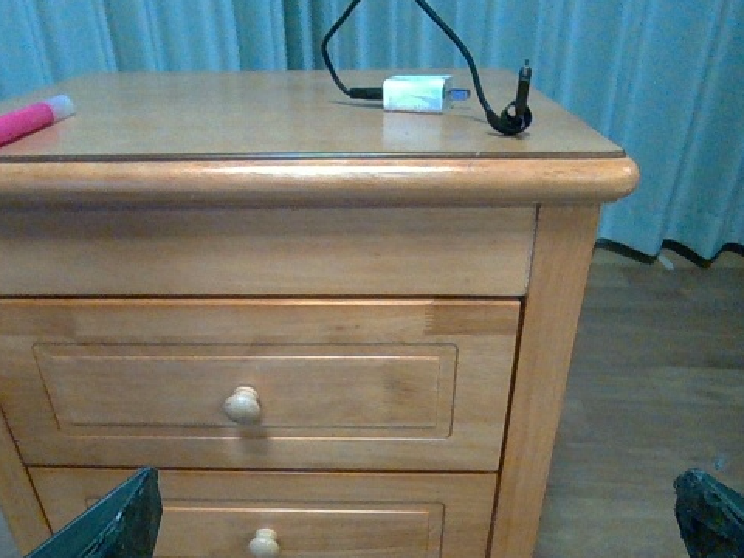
In 3D, how far are the fingertips from the white adapter seen at (x=417, y=92)? Answer in a sentence. The gap between the jaw tips and the white adapter seen at (x=417, y=92) is about 41.0cm.
How far does the short bright pink marker seen at (x=14, y=126) sit from the gripper fingertips? Answer in a sentence. From the fingertips, the distance to the short bright pink marker seen at (x=14, y=126) comes to 40.5cm.
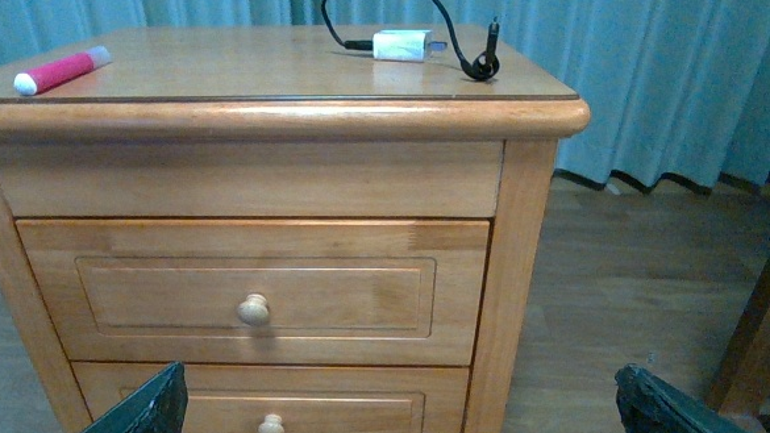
In 3D, how far are the fingertips from the round knob seen at (x=253, y=309)? Answer in a sentence. The gap between the jaw tips and the round knob seen at (x=253, y=309) is about 32.9cm.
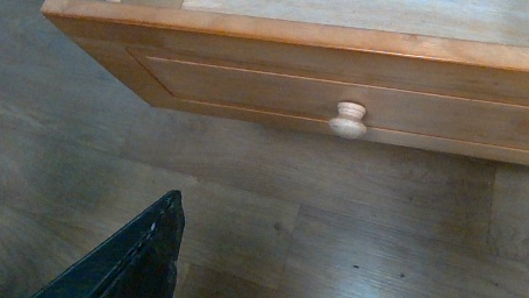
In 3D, how far are the fingertips from the round knob seen at (x=349, y=120)? Answer in a sentence. The gap between the jaw tips and the round knob seen at (x=349, y=120) is about 19.2cm.
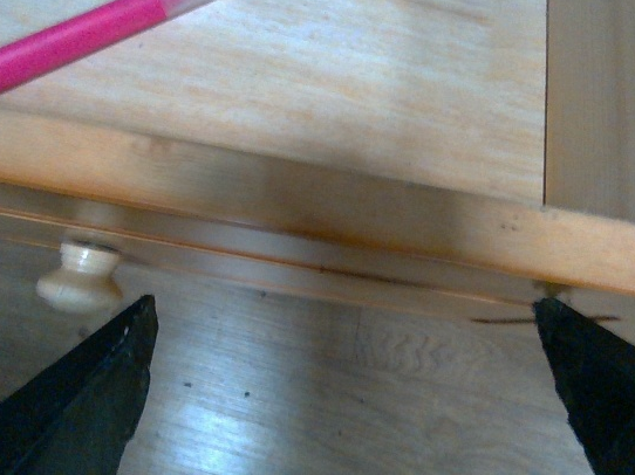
In 3D, how far are the fingertips from the knob seen at (x=81, y=274)? Answer in a sentence. The gap between the jaw tips and the knob seen at (x=81, y=274) is about 8.4cm.
